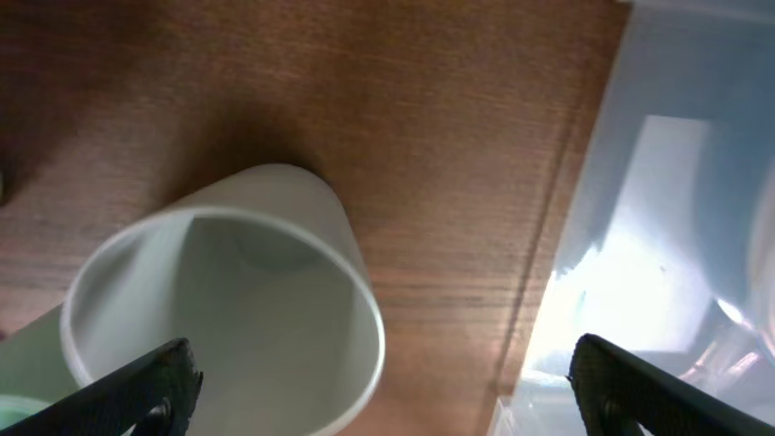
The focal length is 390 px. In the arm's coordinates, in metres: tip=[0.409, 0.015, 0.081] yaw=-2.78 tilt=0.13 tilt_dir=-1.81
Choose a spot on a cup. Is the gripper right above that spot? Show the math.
Cup: pixel (233, 273)
Where the gripper would land: (382, 334)
Error right in the picture ≈ -0.061 m
Error up in the picture ≈ -0.018 m (as if seen from straight overhead; perspective puts the point's pixel above the landing spot)
Picture right, in the arm's axes = (cos(yaw), sin(yaw)) = (cos(-2.78), sin(-2.78)) = (-0.935, -0.354)
Picture up, in the arm's axes = (-sin(yaw), cos(yaw)) = (0.354, -0.935)
Move = error right · picture right + error up · picture up = -0.061 · (-0.935, -0.354) + (-0.018) · (0.354, -0.935) = (0.051, 0.038) m
New position = tip + move = (0.409, 0.015) + (0.051, 0.038) = (0.460, 0.053) m
Length of the move = √(0.051² + 0.038²) = 0.064 m
Lined up (within 0.02 m)? 0.064 ≥ 0.02, so no
